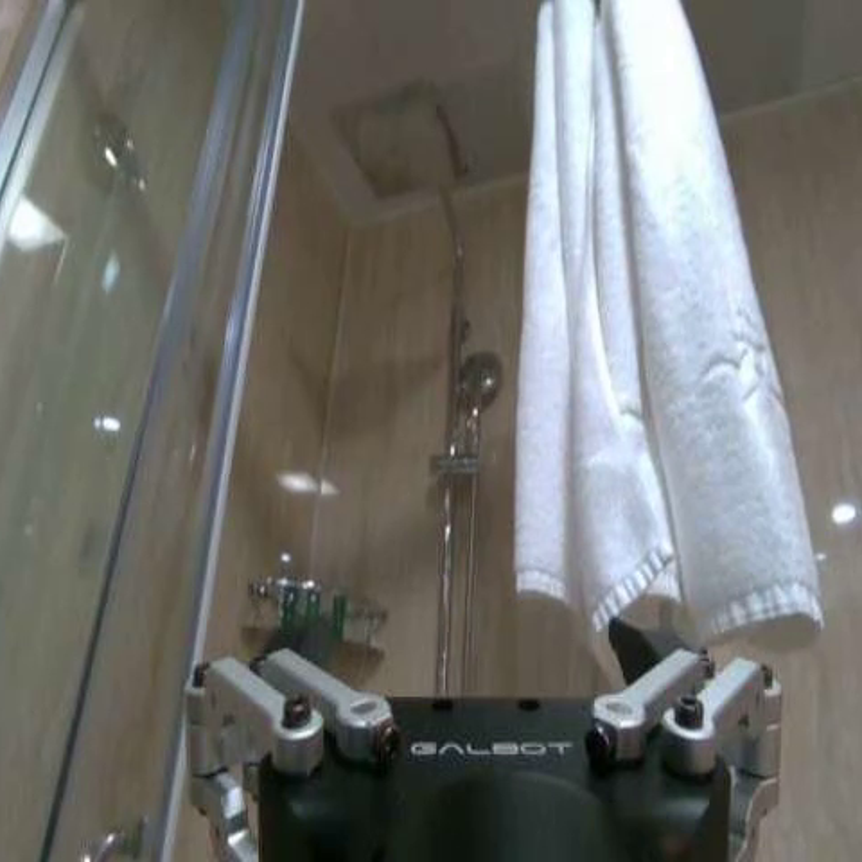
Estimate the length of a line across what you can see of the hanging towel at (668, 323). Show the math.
Real span ≈ 22.2 cm
Endpoints: (520, 352), (758, 306)
Span in pixels = √((758 − 520)² + (352 − 306)²) = 242 px
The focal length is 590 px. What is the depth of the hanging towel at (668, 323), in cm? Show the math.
Depth = focal length × real span / span in pixels = 590 × 22.2 / 242 = 54.1 cm
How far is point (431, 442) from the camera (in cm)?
130.5
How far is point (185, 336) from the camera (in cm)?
53.7
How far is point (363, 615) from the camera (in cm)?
120.6
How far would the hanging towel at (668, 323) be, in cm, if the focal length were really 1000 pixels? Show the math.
Depth = focal length × real span / span in pixels = 1000 × 22.2 / 242 = 91.7 cm
